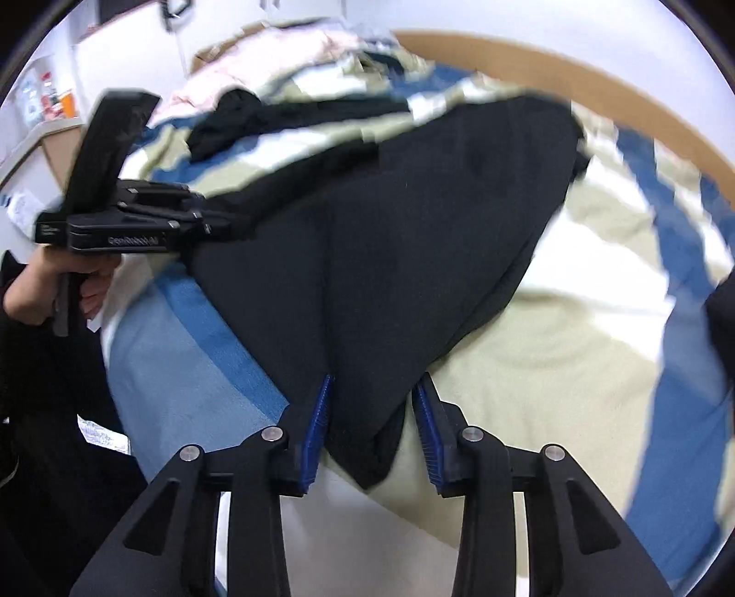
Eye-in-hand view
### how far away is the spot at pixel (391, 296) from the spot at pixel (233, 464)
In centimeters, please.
about 10.1 cm

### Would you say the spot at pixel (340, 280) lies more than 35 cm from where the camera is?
nope

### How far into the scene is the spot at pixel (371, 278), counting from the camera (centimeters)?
about 14.4 cm

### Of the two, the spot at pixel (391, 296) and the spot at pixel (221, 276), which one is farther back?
the spot at pixel (221, 276)

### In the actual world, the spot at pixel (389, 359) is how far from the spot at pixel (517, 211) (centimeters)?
about 13.4 cm

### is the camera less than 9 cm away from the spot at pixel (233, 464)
yep

